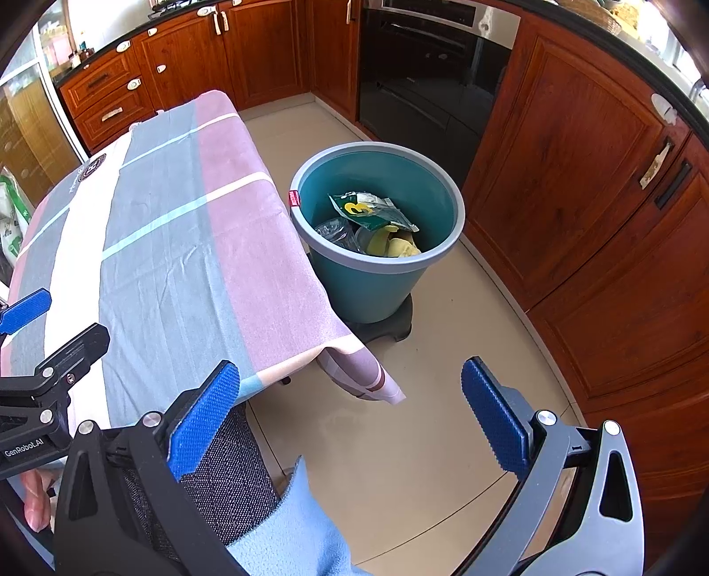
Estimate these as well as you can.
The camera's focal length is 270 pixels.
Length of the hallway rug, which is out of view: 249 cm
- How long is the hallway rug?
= 249 cm
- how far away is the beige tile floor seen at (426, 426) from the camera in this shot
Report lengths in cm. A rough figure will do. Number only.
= 60
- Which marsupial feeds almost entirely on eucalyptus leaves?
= The koala
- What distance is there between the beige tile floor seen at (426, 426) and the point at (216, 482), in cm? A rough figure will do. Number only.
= 55
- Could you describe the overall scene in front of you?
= I'm in a kitchen with reddish-brown wooden cabinets, a dark countertop and a pale tiled floor. A table with a striped pastel cloth is on the left, and an open bin with some rubbish in it stands near the middle. Gripper jaws with blue pads reach in from the bottom of the view.
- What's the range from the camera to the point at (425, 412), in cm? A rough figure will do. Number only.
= 61
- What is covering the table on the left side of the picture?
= It is a striped tablecloth in pink, white and grey-blue.
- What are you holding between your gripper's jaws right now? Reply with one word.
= Nothing
